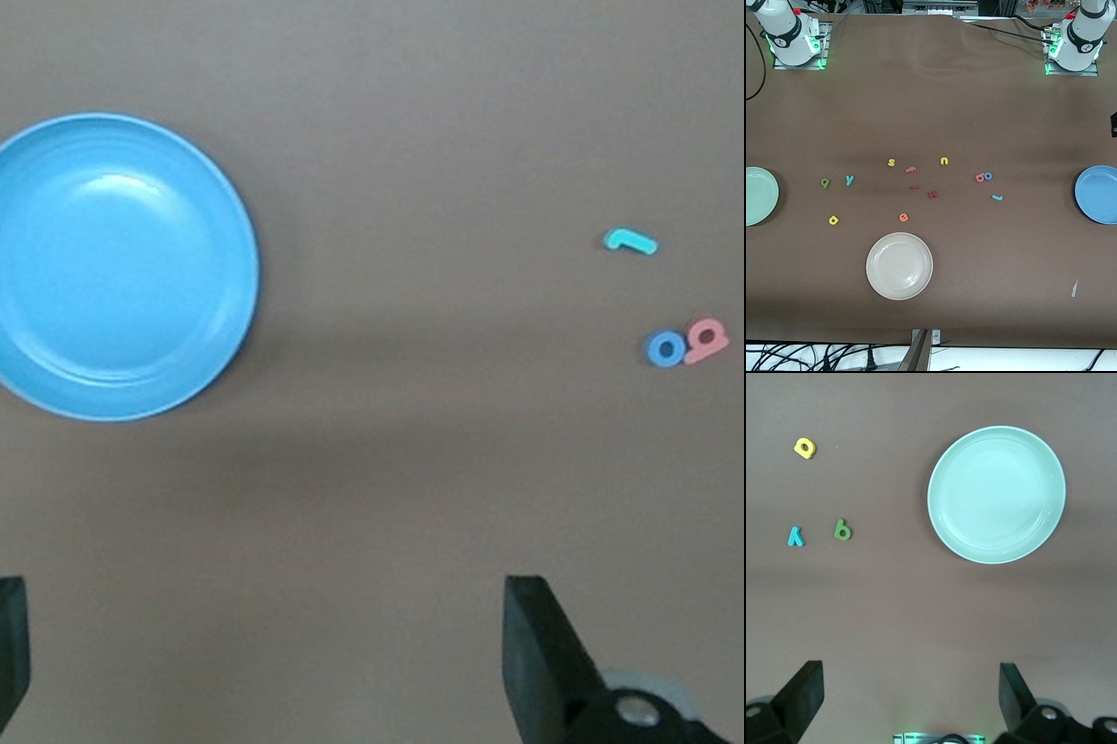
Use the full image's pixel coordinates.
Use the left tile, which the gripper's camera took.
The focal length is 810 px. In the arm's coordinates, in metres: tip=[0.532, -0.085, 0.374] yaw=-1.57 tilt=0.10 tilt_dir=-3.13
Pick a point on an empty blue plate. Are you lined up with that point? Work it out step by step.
Empty blue plate: at (101, 265)
Going straight down, the gripper lands at: (303, 274)
Gap right in the image ~ -0.132 m
Gap up in the image ~ 0.010 m
Image right, in the arm's axes = (cos(yaw), sin(yaw)) = (cos(-1.57), sin(-1.57)) = (0.001, -1.000)
Image up, in the arm's axes = (-sin(yaw), cos(yaw)) = (1.000, 0.001)
Move = gap right * image right + gap up * image up = -0.132 * (0.001, -1.000) + 0.010 * (1.000, 0.001) = (0.010, 0.132) m
Goal = tip + move = (0.532, -0.085) + (0.010, 0.132) = (0.542, 0.047) m
Distance to move = sqrt(0.010**2 + 0.132**2) = 0.132 m
Lined up (within 0.02 m)? 0.132 >= 0.02, so no
